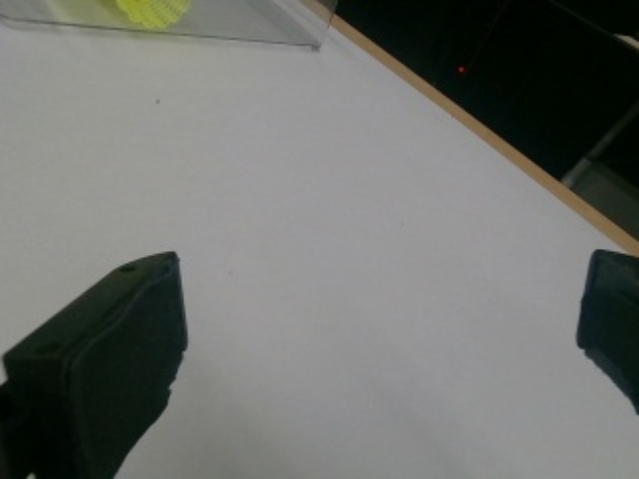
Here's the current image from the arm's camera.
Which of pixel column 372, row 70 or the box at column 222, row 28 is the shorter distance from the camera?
the box at column 222, row 28
